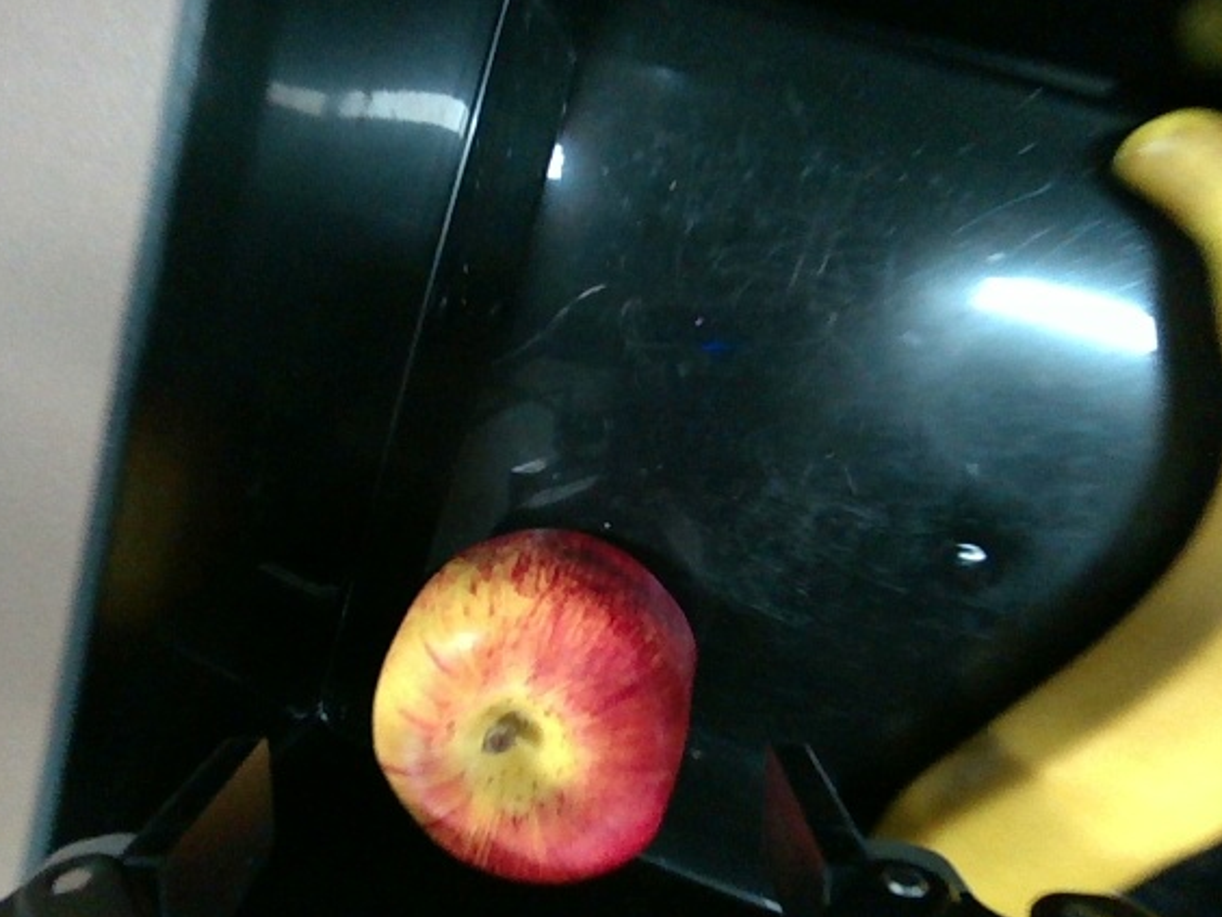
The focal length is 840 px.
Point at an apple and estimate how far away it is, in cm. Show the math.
Pixel: (536, 675)
Edges: (480, 869), (590, 538)
Apparent span = sqrt((590 - 480)^2 + (869 - 538)^2) = 349 px
Real span ≈ 7.4 cm
Depth = focal length * real span / apparent span = 840 * 7.4 / 349 = 17.8 cm
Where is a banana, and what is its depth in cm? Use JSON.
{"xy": [1119, 770], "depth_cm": 16.6}
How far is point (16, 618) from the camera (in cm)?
26.8
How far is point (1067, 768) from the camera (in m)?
0.172
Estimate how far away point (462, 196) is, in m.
0.212
